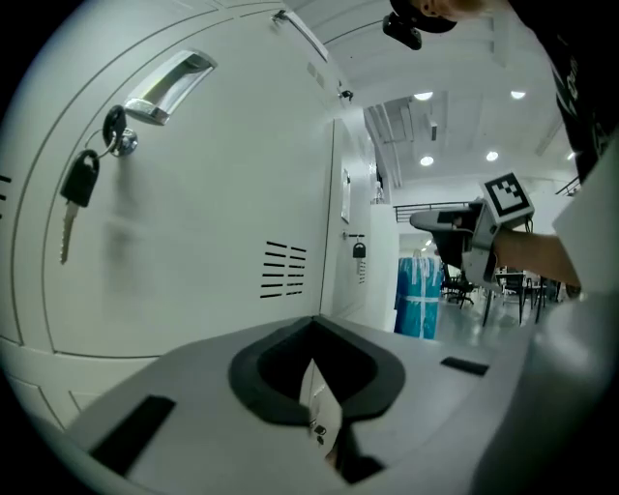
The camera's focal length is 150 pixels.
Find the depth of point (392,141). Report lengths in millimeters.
3870 millimeters
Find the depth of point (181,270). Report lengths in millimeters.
83 millimeters
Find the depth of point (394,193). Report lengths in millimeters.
5791 millimeters
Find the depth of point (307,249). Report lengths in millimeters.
201 millimeters
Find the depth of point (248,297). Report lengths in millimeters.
127 millimeters
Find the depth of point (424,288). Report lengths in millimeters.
1186 millimeters
